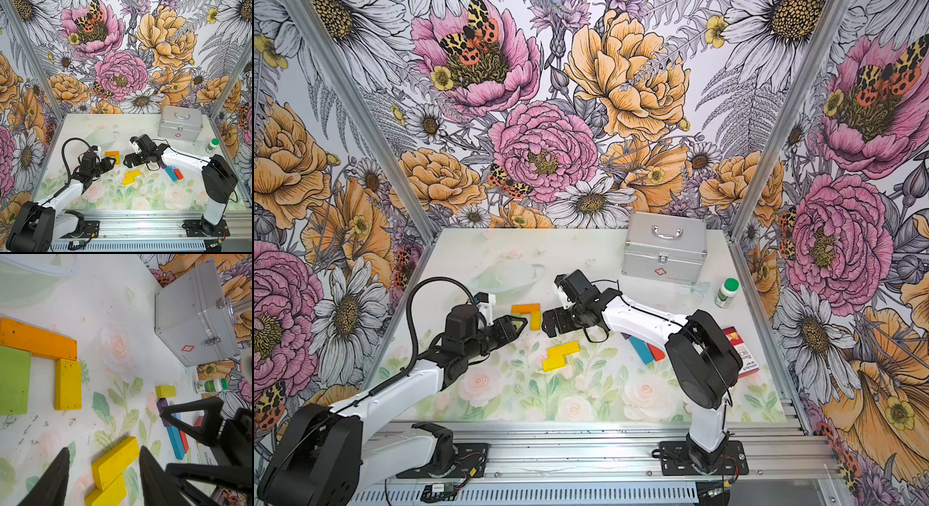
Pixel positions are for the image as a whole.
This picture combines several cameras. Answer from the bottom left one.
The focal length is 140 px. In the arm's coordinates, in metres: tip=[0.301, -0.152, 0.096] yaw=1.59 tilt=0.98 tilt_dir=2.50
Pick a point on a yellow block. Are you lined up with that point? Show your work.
Yellow block: at (67, 384)
Spot straight below the gripper: (50, 439)
Offset right in the image ≈ 0.010 m
Offset up in the image ≈ 0.059 m
Image right, in the arm's axes = (cos(yaw), sin(yaw)) = (cos(1.59), sin(1.59)) = (-0.019, 1.000)
Image up, in the arm's axes = (-sin(yaw), cos(yaw)) = (-1.000, -0.019)
Move = offset right * image right + offset up * image up = 0.010 * (-0.019, 1.000) + 0.059 * (-1.000, -0.019) = (-0.059, 0.009) m
Target = tip + move = (0.301, -0.152) + (-0.059, 0.009) = (0.242, -0.143) m
Length of the move = sqrt((-0.059)^2 + 0.009^2) = 0.060 m
Lined up (within 0.02 m)? 0.060 >= 0.02, so no
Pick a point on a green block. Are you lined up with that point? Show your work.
Green block: at (9, 380)
Spot straight below the gripper: (50, 439)
Offset right in the image ≈ -0.050 m
Offset up in the image ≈ 0.054 m
Image right, in the arm's axes = (cos(yaw), sin(yaw)) = (cos(1.59), sin(1.59)) = (-0.019, 1.000)
Image up, in the arm's axes = (-sin(yaw), cos(yaw)) = (-1.000, -0.019)
Move = offset right * image right + offset up * image up = -0.050 * (-0.019, 1.000) + 0.054 * (-1.000, -0.019) = (-0.053, -0.051) m
Target = tip + move = (0.301, -0.152) + (-0.053, -0.051) = (0.248, -0.203) m
Length of the move = sqrt((-0.053)^2 + (-0.051)^2) = 0.074 m
Lined up (within 0.02 m)? 0.074 >= 0.02, so no
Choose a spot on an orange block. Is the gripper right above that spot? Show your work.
Orange block: at (37, 341)
Spot straight below the gripper: (50, 439)
Offset right in the image ≈ -0.029 m
Offset up in the image ≈ 0.100 m
Image right, in the arm's axes = (cos(yaw), sin(yaw)) = (cos(1.59), sin(1.59)) = (-0.019, 1.000)
Image up, in the arm's axes = (-sin(yaw), cos(yaw)) = (-1.000, -0.019)
Move = offset right * image right + offset up * image up = -0.029 * (-0.019, 1.000) + 0.100 * (-1.000, -0.019) = (-0.099, -0.031) m
Target = tip + move = (0.301, -0.152) + (-0.099, -0.031) = (0.202, -0.183) m
Length of the move = sqrt((-0.099)^2 + (-0.031)^2) = 0.104 m
Lined up (within 0.02 m)? 0.104 >= 0.02, so no
